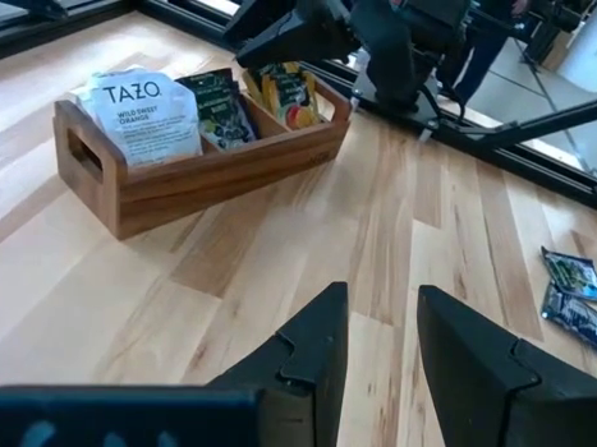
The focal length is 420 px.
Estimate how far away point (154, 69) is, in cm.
45.4
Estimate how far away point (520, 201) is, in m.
0.546
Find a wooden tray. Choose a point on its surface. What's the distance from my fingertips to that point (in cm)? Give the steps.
Where the fingertips would meet: at (391, 305), depth ≈ 11.0 cm
Wooden tray: at (138, 197), depth ≈ 27.1 cm
Forward = object depth − fingertip depth = 27.1 − 11.0 = 16.1 cm
Right of the fingertips ≈ -15.1 cm
Down from the fingertips ≈ -4.3 cm
Straight-line distance = √(forward² + right² + down²) = √(16.1² + (-15.1)² + (-4.3)²) = 22.5 cm
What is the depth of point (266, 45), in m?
0.287
